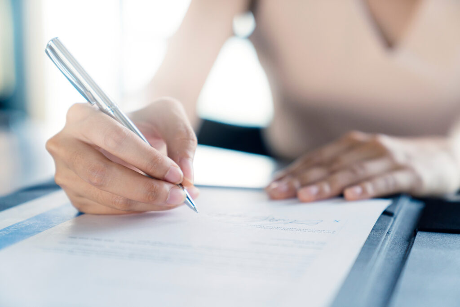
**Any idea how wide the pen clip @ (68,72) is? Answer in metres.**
0.005 metres

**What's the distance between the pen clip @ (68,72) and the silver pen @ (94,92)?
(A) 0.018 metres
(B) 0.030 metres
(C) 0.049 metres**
A

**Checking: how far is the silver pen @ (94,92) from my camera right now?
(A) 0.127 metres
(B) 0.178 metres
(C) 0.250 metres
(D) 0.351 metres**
D

